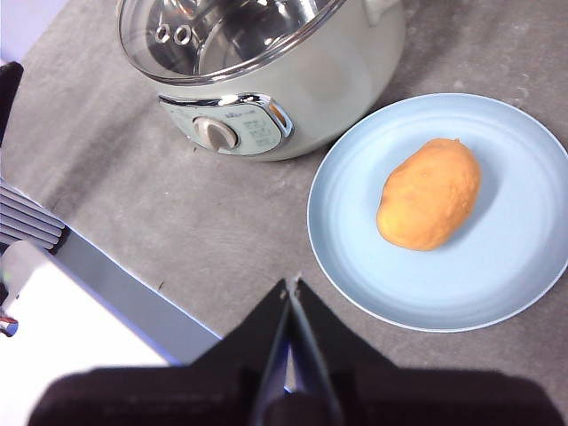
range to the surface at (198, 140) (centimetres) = 36.3
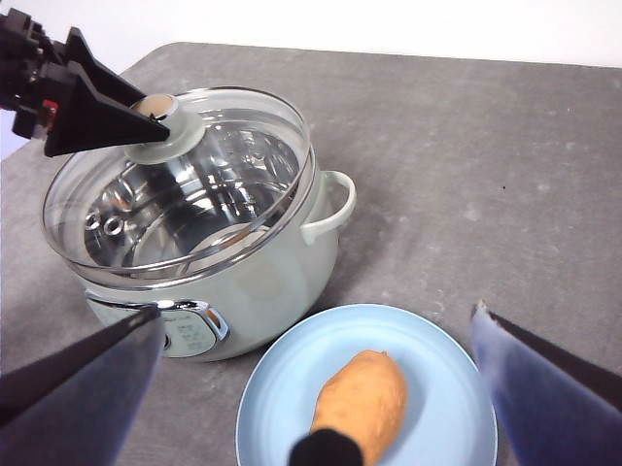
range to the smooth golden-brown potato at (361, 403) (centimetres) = 31.4
